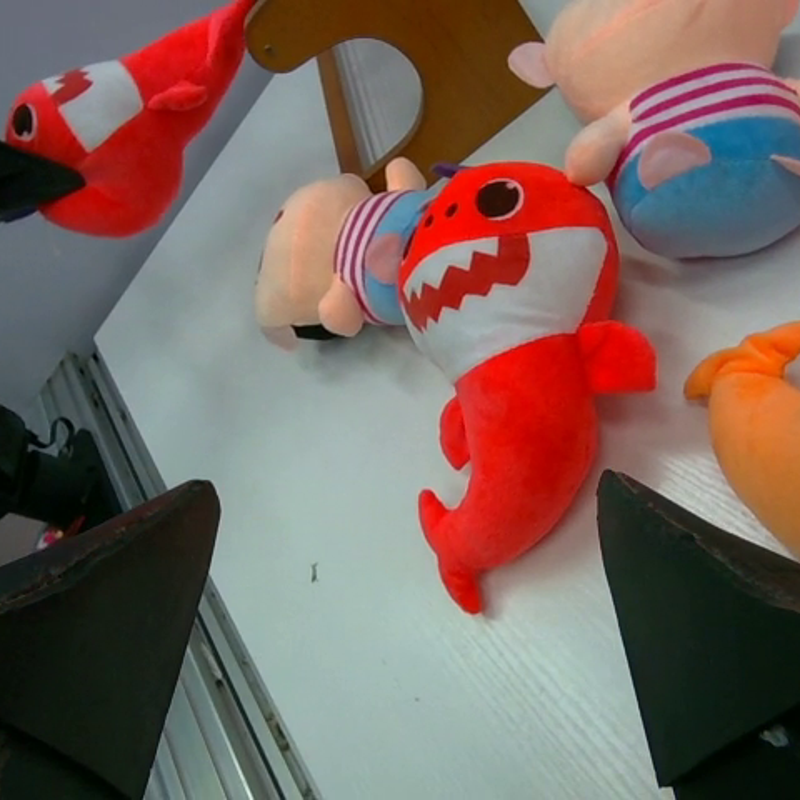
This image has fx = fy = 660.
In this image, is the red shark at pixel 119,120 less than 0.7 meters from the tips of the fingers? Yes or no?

yes

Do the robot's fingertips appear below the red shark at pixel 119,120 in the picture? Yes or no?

yes

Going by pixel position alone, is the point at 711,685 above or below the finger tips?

below

